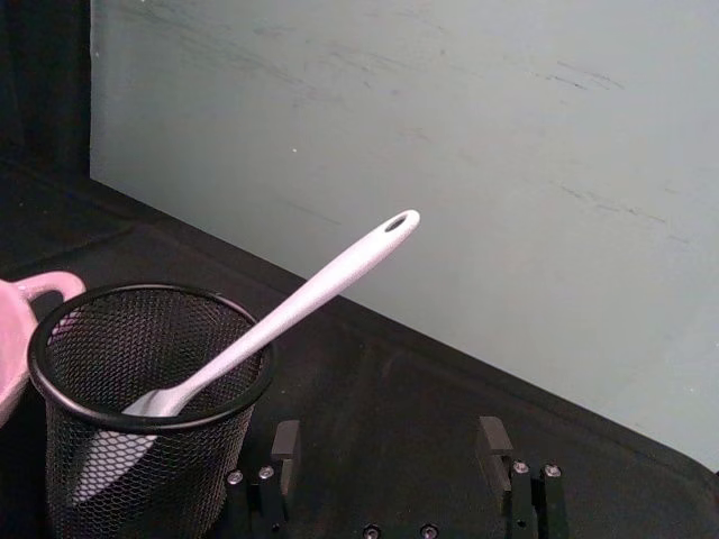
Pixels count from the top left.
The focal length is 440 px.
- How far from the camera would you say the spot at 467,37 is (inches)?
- 23.6 in
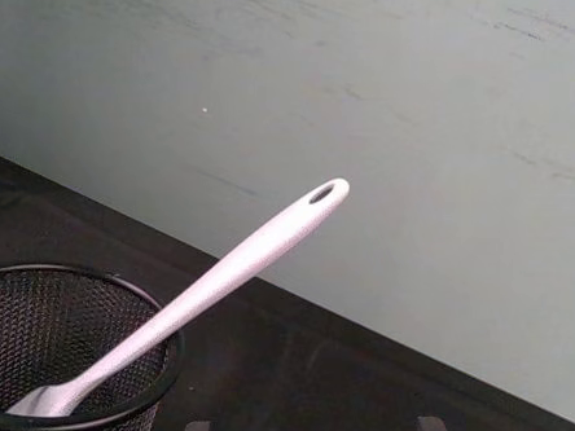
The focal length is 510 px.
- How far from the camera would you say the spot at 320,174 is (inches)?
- 28.5 in
